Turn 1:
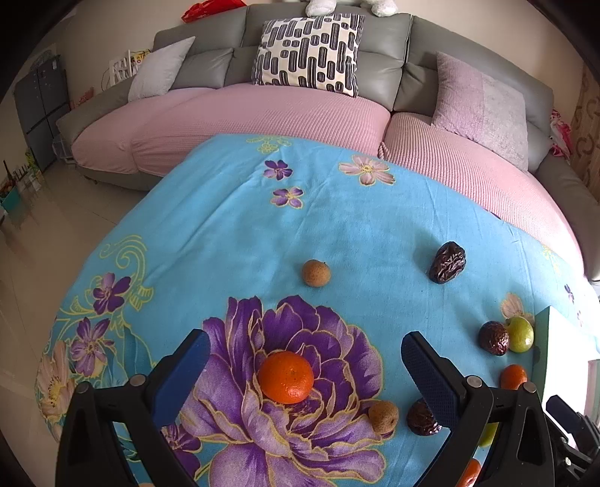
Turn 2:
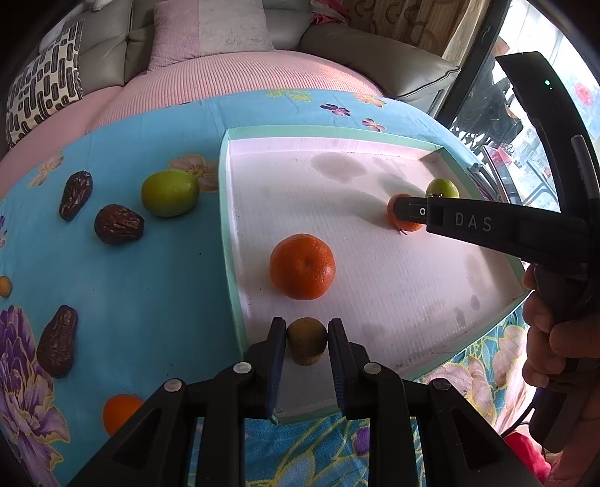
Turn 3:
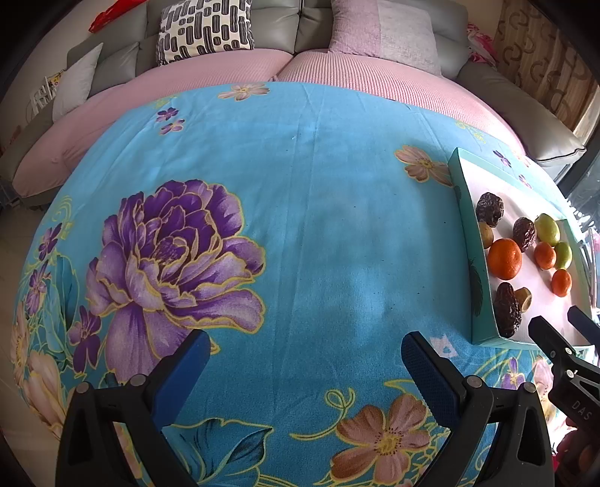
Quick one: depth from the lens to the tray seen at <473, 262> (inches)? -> 6.5
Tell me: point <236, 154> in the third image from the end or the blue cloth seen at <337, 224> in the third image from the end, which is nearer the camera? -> blue cloth seen at <337, 224> in the third image from the end
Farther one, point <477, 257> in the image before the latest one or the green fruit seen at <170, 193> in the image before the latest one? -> point <477, 257> in the image before the latest one
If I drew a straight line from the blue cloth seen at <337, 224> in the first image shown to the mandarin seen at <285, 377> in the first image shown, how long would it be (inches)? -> 6.9
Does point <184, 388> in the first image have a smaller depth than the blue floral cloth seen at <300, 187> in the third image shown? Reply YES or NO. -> YES.
